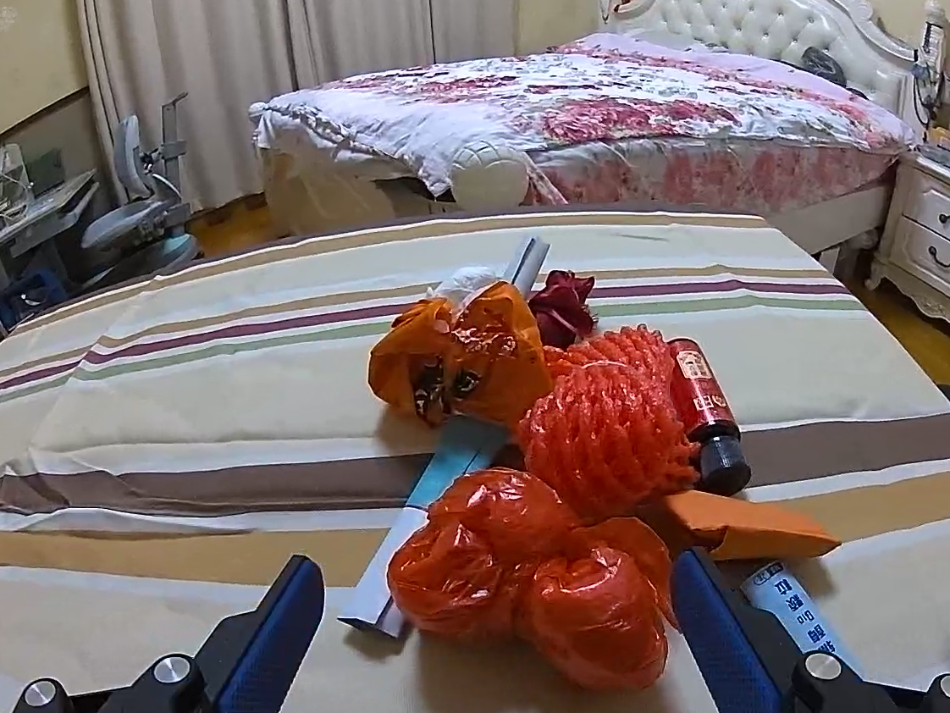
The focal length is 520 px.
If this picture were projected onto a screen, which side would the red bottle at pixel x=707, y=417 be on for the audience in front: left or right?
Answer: right
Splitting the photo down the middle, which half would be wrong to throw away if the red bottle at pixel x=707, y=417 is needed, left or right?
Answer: right
